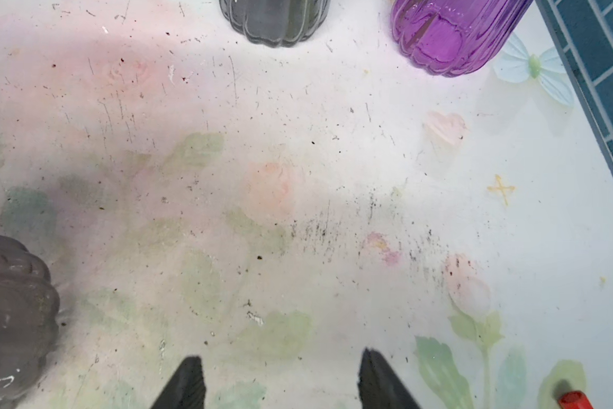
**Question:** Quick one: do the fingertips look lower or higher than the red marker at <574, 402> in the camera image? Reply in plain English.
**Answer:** In the camera image, the fingertips appear higher than the red marker at <574, 402>.

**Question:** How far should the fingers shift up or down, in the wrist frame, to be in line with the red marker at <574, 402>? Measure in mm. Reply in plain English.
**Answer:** 146 millimetres down in the tool frame.

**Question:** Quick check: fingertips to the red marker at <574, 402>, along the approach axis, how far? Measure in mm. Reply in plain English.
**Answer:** About 80 millimetres, forward only.

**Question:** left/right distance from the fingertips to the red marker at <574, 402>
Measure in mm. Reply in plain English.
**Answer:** Maybe 196 millimetres to the right.

